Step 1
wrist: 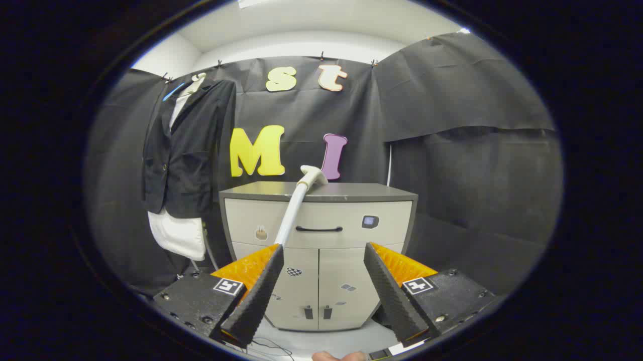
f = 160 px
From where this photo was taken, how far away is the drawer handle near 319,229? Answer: Roughly 37.3 centimeters from the viewpoint.
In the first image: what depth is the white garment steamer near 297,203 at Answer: I'd say 34.3 centimeters.
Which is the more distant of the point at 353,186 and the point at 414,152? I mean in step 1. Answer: I think the point at 414,152.
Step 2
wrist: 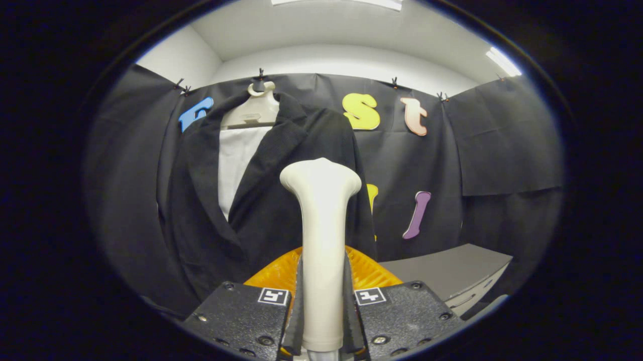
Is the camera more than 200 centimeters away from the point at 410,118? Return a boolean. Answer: False
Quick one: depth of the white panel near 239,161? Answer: I'd say 24.9 centimeters.
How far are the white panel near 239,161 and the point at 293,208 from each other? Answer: It's about 13.3 centimeters.
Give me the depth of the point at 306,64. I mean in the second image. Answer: Close to 80.4 centimeters.
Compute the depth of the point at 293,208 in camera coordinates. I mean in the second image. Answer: That's 24.3 centimeters.
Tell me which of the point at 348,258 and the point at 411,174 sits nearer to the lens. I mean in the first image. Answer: It's the point at 348,258.
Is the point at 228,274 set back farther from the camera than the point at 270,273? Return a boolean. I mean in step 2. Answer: True
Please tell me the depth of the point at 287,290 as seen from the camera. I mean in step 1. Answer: It's roughly 40.1 centimeters from the lens.
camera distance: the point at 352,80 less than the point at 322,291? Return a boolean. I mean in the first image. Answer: False
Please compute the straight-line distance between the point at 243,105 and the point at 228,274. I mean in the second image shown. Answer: Around 39.2 centimeters, point to point.
